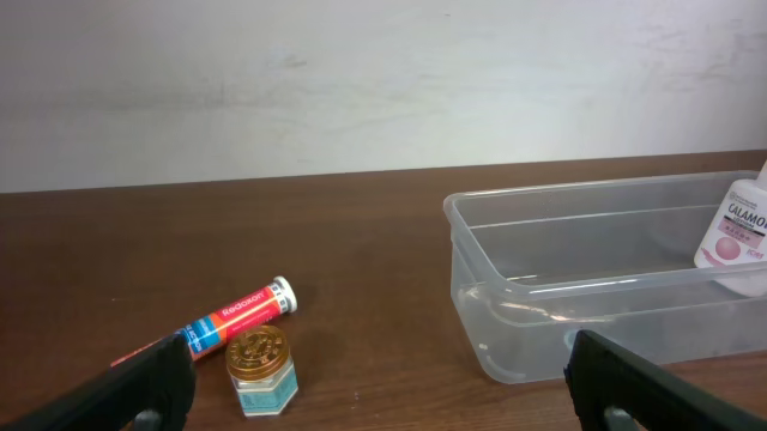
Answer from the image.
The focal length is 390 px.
Q1. Trimming one side off the image so that the bottle at pixel (734, 244) is cut out, which side goes, the right or left?
A1. Right.

Q2. To centre the container at pixel (573, 252) in the photo, should the camera be panned left or right?
A2. Right.

